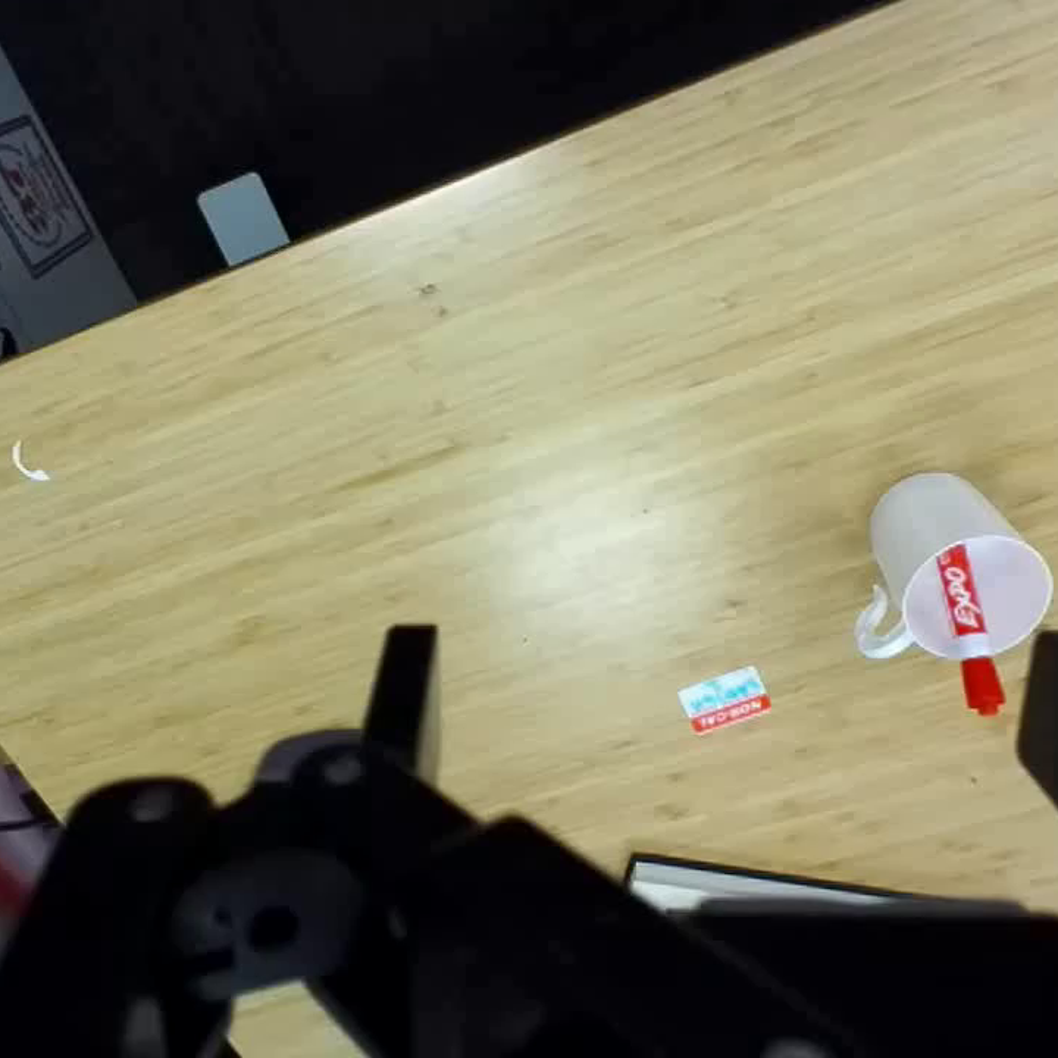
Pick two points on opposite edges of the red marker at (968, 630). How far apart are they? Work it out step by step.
True span: about 8.7 cm
Endpoints: (948, 548), (989, 715)
Span in the image = sqrt((989 - 948)^2 + (715 - 548)^2) = 172 px
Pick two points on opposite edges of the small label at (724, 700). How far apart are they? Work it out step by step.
True span: about 5.2 cm
Endpoints: (686, 713), (764, 687)
Span in the image = sqrt((764 - 686)^2 + (713 - 687)^2) = 82 px
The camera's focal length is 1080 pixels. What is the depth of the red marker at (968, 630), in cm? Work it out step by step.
Depth = focal length * true span / span in the image = 1080 * 8.7 / 172 = 54.6 cm
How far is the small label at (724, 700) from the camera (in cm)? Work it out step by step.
Depth = focal length * true span / span in the image = 1080 * 5.2 / 82 = 68.5 cm
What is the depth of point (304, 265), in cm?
55.8
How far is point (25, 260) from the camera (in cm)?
115.4
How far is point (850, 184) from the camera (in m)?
0.530
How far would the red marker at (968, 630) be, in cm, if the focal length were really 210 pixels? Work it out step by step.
Depth = focal length * true span / span in the image = 210 * 8.7 / 172 = 10.6 cm
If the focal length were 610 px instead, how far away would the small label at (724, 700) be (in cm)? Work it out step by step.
Depth = focal length * true span / span in the image = 610 * 5.2 / 82 = 38.7 cm
